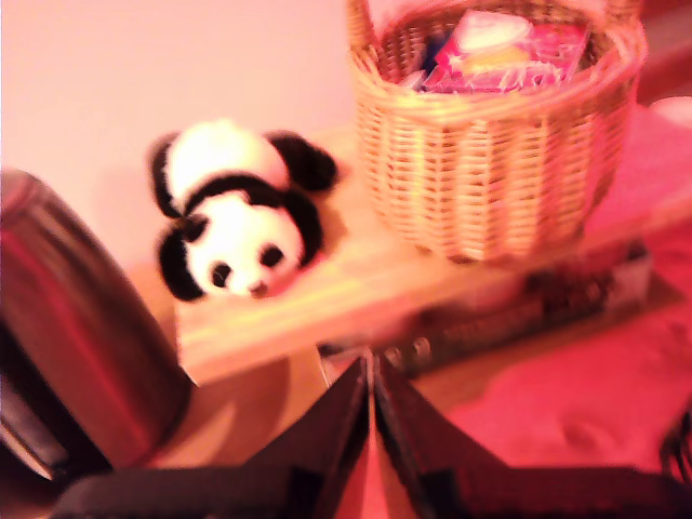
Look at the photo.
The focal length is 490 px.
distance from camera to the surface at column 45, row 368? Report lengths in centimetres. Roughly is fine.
It's 30 centimetres away.
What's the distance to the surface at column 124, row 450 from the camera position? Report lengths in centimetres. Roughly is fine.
35 centimetres, roughly.
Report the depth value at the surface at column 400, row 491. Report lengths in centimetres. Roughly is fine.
The depth is 9 centimetres.
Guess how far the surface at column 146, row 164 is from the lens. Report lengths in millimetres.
545 millimetres, roughly.
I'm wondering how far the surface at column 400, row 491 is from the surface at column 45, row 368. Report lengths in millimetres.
Best guess: 292 millimetres.
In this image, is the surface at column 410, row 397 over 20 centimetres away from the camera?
Nope.
